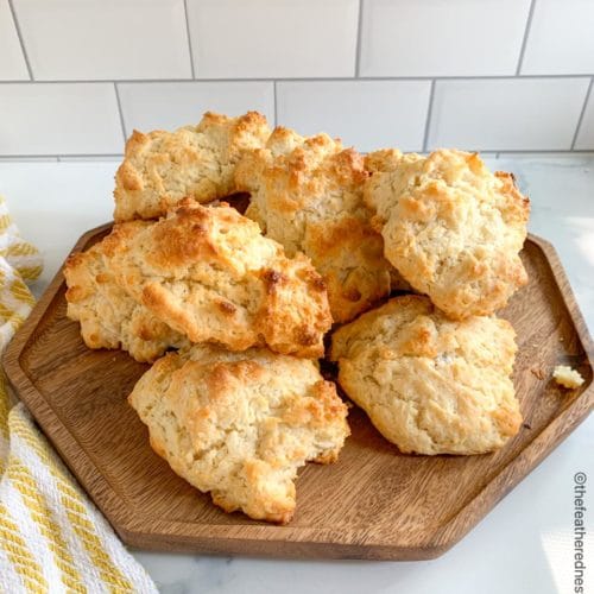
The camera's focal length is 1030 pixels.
Between the spot at pixel 471,212 and the white subway tile near 506,113, what's closest to the camera? The spot at pixel 471,212 is nearer.
Which is nearest the camera out of the spot at pixel 574,320 and the spot at pixel 134,18? Looks like the spot at pixel 574,320.
From the camera, how far is the spot at pixel 190,40, in meters? 0.905 meters from the camera.
For the log: distance between the white subway tile near 506,113 and the spot at pixel 190,40, in meters? It's about 0.300 meters.
How far from the spot at pixel 134,18 is the spot at pixel 471,212, in meters? 0.382 meters
